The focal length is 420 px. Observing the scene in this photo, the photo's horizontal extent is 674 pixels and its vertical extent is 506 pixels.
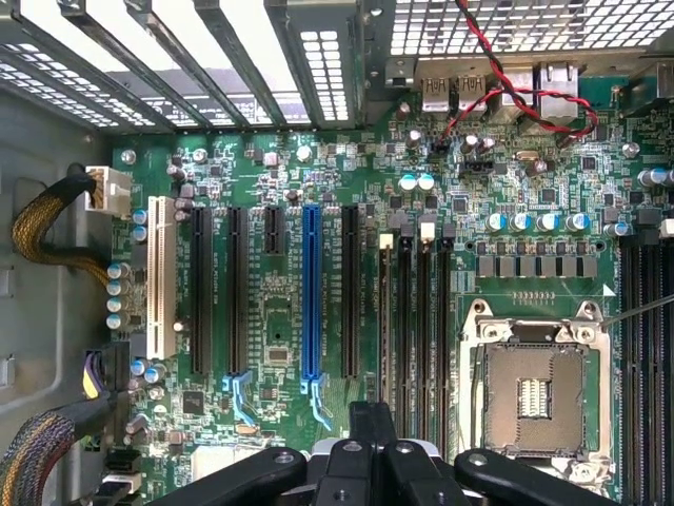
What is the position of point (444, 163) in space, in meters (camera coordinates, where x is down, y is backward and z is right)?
(-0.050, -0.222, 0.058)

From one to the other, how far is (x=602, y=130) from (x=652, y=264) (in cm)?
7.3

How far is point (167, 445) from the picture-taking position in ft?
0.755

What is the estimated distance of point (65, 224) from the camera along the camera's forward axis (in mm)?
209

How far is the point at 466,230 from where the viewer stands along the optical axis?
22.0 centimetres

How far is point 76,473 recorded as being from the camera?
0.219 meters

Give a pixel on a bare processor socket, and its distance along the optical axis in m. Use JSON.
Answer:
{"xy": [532, 396], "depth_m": 0.215}

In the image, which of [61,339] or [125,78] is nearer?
[125,78]

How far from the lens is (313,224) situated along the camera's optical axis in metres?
0.221

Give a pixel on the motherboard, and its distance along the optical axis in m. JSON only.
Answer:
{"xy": [527, 179], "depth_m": 0.218}

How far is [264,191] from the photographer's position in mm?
229

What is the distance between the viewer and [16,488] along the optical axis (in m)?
0.150

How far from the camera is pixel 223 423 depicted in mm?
228

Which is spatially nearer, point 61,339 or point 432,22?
point 432,22

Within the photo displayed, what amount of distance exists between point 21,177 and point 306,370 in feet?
0.525

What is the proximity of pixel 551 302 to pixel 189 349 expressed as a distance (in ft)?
0.648

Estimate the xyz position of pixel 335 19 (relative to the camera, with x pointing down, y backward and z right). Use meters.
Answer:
(-0.072, -0.124, 0.000)

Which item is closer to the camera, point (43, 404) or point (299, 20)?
point (299, 20)

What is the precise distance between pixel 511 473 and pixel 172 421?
0.199 meters
